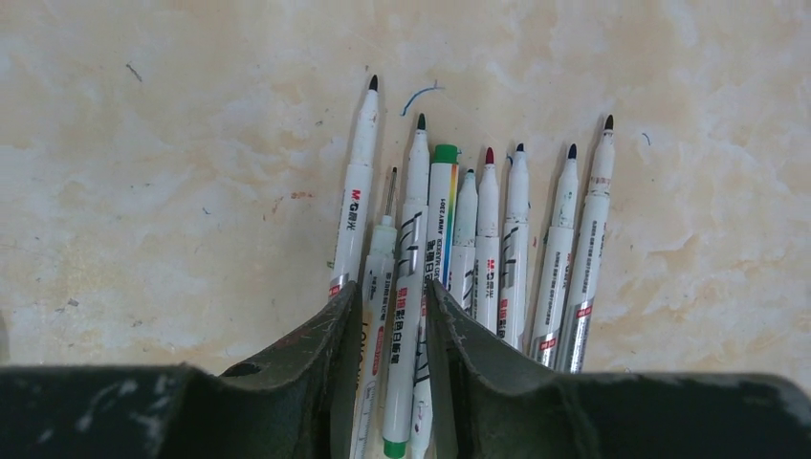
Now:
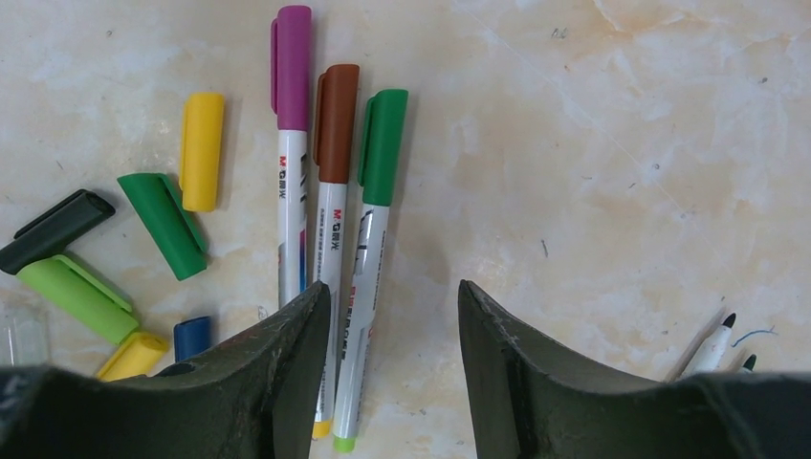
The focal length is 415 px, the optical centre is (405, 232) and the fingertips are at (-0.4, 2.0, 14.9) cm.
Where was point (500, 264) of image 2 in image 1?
[90, 106]
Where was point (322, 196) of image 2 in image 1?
out of view
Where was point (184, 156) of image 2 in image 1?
out of view
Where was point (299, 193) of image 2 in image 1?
out of view
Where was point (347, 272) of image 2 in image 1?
out of view
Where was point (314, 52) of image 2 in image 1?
out of view
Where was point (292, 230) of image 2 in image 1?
out of view
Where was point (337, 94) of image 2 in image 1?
out of view
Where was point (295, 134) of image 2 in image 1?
out of view
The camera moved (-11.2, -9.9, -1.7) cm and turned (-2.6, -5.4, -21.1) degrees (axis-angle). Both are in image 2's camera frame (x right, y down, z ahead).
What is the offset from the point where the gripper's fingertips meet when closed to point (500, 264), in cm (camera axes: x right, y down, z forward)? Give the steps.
Match in image 1: (90, 106)
Lens distortion: small
Without the rotation = (90, 106) rotated by (2.6, 5.4, 21.1) degrees = (207, -1)
Shift in x = 207 - 500 = -293 px
Pixels from centre = 207 - 405 = -198 px
Depth = (focal length * move right - pixels from centre * move ahead) / shift = (415 * (-11.2) - (-198) * (-1.7)) / (-293) = (-4648 - 336.6) / (-293) = -4984.6 / (-293) = 17.0 cm
Right of the camera = (x - centre x) * depth / focal length = (500 - 405) * 17.0 / 415 = 3.9 cm
Down from the camera = (y - centre y) * depth / focal length = (264 - 232) * 17.0 / 415 = 1.3 cm
From the fingertips = (right, down, depth) - fingertips = (3.9, 1.3, 17.0) - (-0.4, 2.0, 14.9) = (4.3, -0.7, 2.1) cm
Between the fingers? no
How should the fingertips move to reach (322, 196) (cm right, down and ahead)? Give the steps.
Match in image 1: out of view, so can't triangulate
Estimated depth: about 15.0 cm
Right of the camera = (x - centre x) * depth / focal length = (322 - 405) * 15.0 / 415 = -3.0 cm
Down from the camera = (y - centre y) * depth / focal length = (196 - 232) * 15.0 / 415 = -1.3 cm
From the fingertips = (right, down, depth) - fingertips = (-3.0, -1.3, 15.0) - (-0.4, 2.0, 14.9) = (-2.6, -3.3, 0.1) cm
Between the fingers? no
